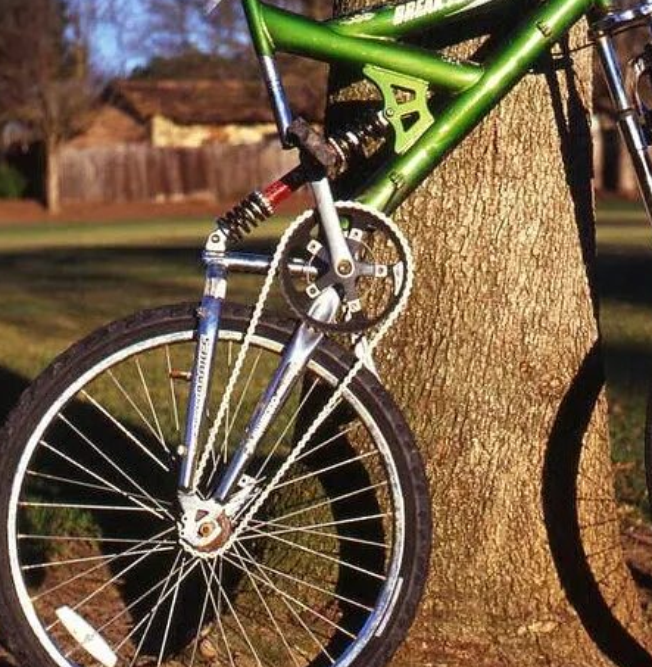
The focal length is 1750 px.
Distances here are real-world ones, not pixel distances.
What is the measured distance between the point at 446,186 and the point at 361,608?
36.7 inches

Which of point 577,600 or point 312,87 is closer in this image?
point 577,600

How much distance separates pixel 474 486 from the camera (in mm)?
3844

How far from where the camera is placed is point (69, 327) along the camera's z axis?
12576 mm

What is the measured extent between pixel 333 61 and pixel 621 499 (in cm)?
279

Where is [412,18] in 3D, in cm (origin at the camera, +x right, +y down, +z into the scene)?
(18, -65, 360)

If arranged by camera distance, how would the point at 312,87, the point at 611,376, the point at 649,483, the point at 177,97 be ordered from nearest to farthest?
the point at 649,483 → the point at 611,376 → the point at 312,87 → the point at 177,97

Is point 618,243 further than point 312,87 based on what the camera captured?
No

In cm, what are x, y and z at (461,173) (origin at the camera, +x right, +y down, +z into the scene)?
(30, -35, 385)

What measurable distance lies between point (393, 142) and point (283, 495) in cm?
81

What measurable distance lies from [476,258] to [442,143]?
38 centimetres

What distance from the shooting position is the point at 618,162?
5230 cm

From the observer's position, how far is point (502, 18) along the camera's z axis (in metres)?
3.84

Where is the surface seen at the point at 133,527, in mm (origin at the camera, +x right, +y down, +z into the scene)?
(-589, 595, 5527)

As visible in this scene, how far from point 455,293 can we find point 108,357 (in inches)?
34.5

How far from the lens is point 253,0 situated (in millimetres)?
3432

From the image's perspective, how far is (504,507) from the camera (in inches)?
151

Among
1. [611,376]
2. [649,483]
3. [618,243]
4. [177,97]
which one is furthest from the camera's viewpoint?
[177,97]

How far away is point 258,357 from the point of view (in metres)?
3.57

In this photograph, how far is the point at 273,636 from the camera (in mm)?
3805

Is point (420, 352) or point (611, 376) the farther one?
point (611, 376)

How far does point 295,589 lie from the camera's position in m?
3.91

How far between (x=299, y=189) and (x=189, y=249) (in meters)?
21.1
